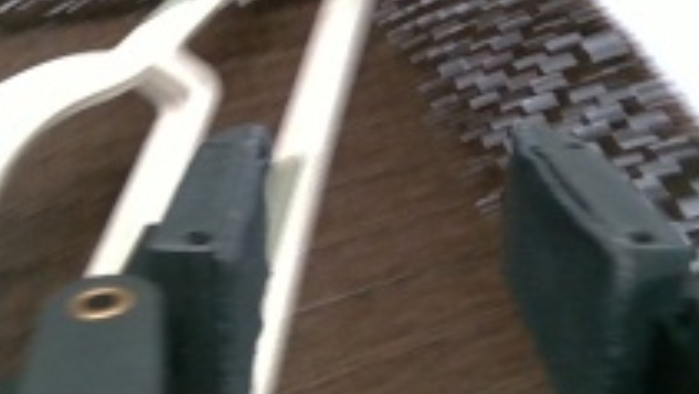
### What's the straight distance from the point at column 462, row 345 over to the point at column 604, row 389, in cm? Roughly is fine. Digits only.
20

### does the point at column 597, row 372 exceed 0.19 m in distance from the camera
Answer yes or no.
no

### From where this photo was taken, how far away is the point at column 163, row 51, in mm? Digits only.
284

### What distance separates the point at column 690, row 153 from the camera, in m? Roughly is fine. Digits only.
0.20

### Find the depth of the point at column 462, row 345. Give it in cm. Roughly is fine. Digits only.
28

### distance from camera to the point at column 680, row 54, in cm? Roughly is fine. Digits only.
40

